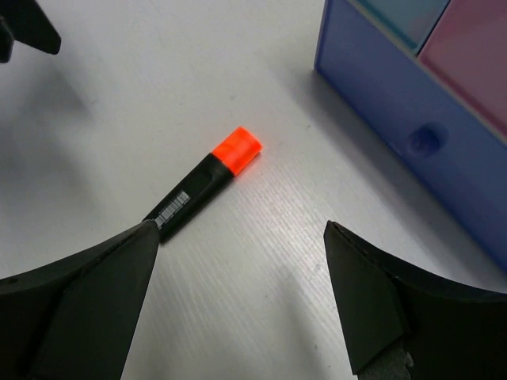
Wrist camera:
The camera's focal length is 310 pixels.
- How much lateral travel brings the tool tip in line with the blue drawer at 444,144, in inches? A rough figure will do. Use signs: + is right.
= 5
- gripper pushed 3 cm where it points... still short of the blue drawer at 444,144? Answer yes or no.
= yes
